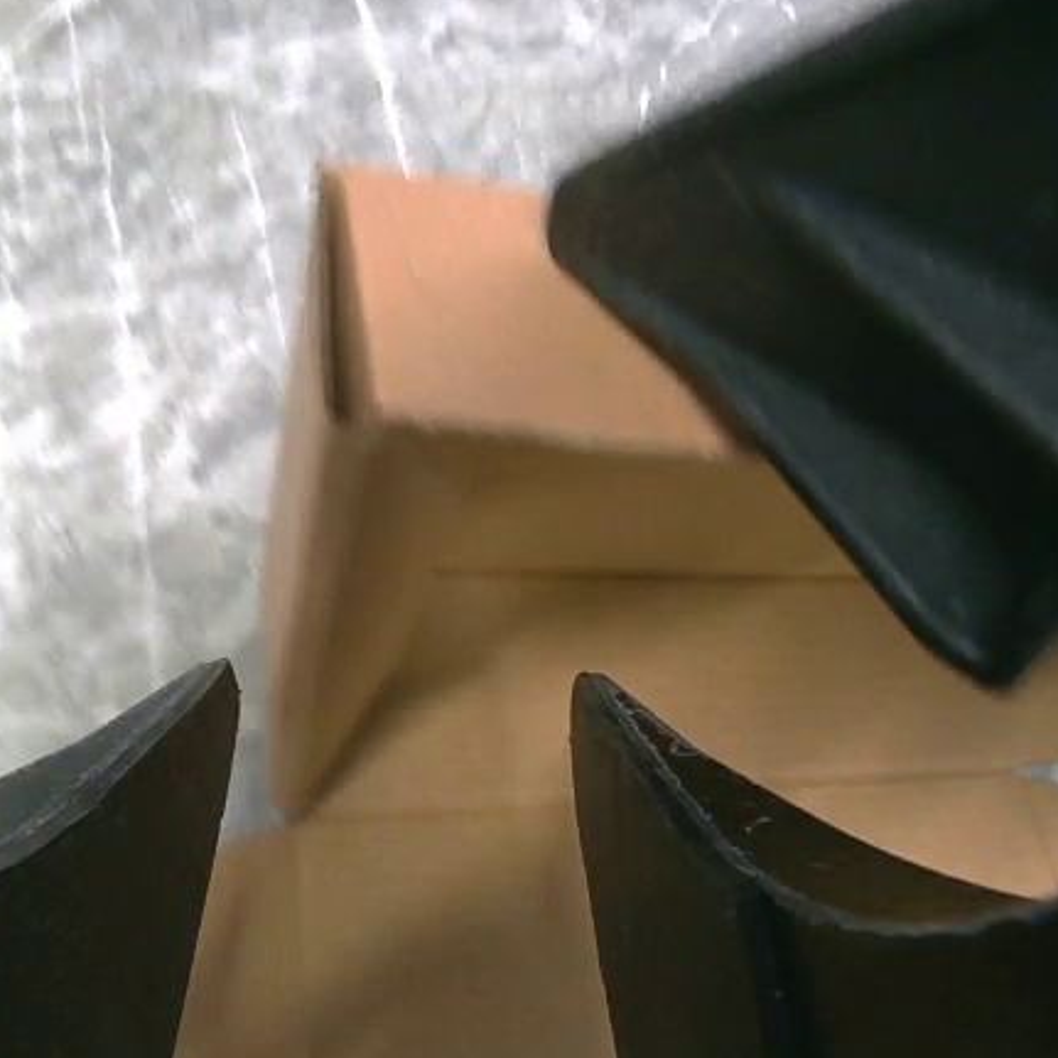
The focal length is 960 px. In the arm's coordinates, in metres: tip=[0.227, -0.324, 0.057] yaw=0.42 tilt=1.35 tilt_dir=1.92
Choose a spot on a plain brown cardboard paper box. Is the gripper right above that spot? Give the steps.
Plain brown cardboard paper box: at (396, 1037)
Where the gripper would land: (349, 759)
Error right in the image ≈ 0.011 m
Error up in the image ≈ -0.048 m
Image right, in the arm's axes = (cos(yaw), sin(yaw)) = (cos(0.42), sin(0.42)) = (0.913, 0.408)
Image up, in the arm's axes = (-sin(yaw), cos(yaw)) = (-0.408, 0.913)
Move = error right × image right + error up × image up = 0.011 × (0.913, 0.408) + (-0.048) × (-0.408, 0.913) = (0.030, -0.039) m
Goal = tip + move = (0.227, -0.324) + (0.030, -0.039) = (0.257, -0.363) m
Length of the move = √(0.030² + (-0.039)²) = 0.049 m
Lined up (within 0.02 m)? 0.049 ≥ 0.02, so no
